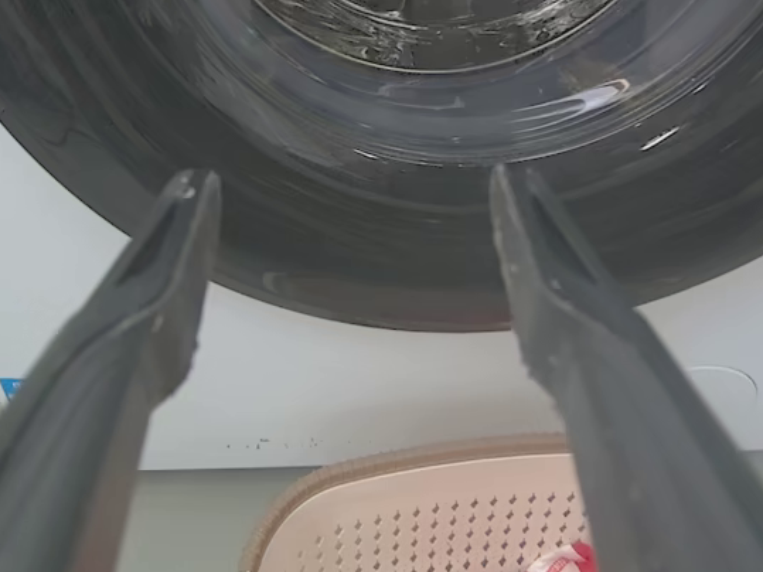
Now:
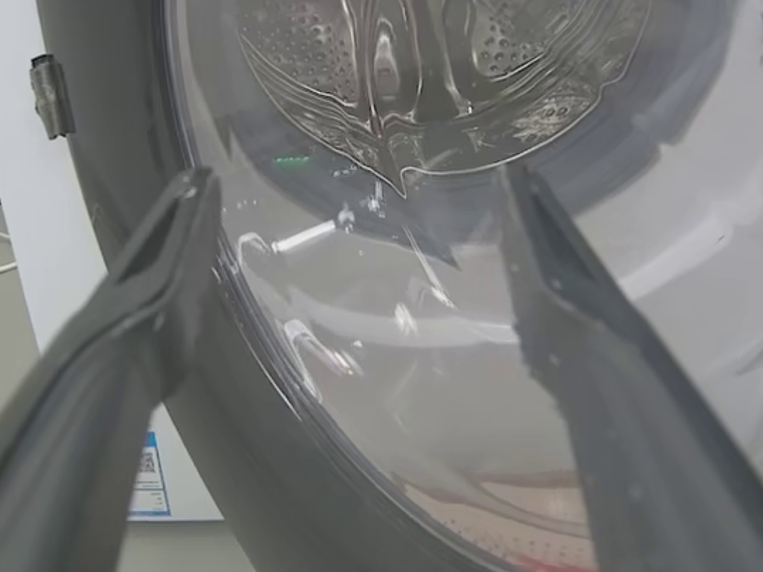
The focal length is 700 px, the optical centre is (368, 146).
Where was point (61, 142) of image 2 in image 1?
out of view
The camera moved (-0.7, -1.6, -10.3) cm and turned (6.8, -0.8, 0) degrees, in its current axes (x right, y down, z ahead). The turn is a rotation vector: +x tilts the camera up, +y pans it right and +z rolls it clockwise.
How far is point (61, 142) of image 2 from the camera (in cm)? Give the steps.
Match in image 1: out of view, so can't triangulate
Depth ≈ 43.5 cm
